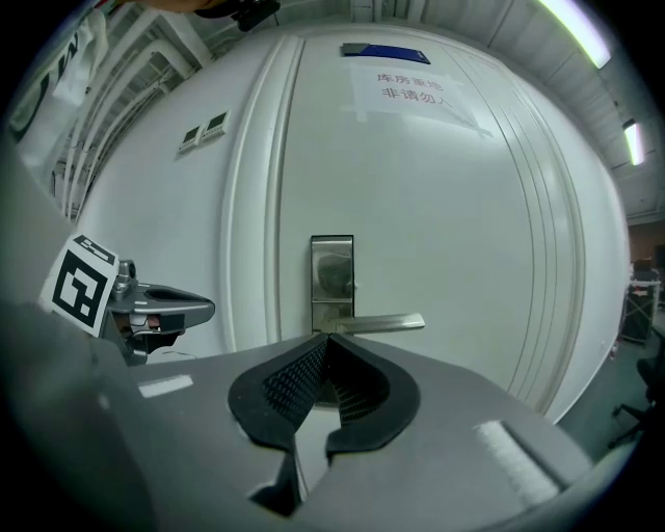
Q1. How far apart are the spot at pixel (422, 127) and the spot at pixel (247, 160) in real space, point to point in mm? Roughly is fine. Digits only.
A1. 353

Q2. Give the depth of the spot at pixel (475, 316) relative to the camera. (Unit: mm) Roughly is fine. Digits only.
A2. 219

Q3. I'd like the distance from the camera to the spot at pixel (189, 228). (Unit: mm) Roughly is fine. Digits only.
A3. 283

